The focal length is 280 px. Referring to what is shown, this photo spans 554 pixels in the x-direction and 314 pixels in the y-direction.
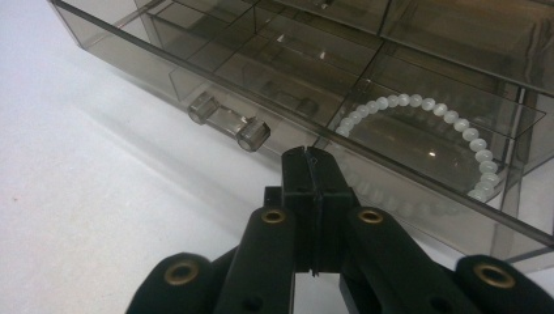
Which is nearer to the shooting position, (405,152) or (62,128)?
(405,152)

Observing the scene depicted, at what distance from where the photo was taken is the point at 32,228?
0.145 m

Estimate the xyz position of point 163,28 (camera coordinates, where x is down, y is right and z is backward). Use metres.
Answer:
(-0.090, -0.078, -0.195)

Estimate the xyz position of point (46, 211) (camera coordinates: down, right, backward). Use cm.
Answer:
(2.8, -12.2, -14.9)

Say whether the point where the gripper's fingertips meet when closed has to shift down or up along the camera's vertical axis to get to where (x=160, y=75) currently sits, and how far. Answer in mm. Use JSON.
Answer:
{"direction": "up", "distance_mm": 44}

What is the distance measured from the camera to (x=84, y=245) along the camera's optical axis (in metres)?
0.140

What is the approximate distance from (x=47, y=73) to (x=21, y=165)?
0.077 metres

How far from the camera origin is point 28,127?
0.582 feet

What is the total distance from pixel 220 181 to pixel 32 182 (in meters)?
0.106

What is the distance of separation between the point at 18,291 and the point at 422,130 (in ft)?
0.689

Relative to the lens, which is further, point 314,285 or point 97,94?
point 97,94

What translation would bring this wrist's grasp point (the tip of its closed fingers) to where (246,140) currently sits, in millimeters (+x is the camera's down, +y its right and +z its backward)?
(-14, -20, 11)

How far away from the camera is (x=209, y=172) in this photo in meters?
0.161

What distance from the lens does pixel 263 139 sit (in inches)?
4.01

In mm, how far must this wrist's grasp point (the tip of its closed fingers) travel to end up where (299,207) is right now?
38

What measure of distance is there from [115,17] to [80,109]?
0.063 m

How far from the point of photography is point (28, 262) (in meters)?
0.136

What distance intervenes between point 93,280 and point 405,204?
0.141 meters

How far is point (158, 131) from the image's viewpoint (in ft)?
0.578

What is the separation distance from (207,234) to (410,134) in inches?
4.67

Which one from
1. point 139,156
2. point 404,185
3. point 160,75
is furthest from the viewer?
point 139,156

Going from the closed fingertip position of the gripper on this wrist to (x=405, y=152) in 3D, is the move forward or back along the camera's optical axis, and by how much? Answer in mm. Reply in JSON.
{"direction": "forward", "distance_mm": 32}

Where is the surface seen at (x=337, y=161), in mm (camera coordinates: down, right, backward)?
(1, 20, -93)

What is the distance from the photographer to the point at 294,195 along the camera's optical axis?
0.246 feet

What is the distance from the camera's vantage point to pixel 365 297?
63mm

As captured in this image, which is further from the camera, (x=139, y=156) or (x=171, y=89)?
(x=139, y=156)

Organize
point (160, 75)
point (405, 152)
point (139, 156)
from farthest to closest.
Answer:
point (139, 156), point (405, 152), point (160, 75)
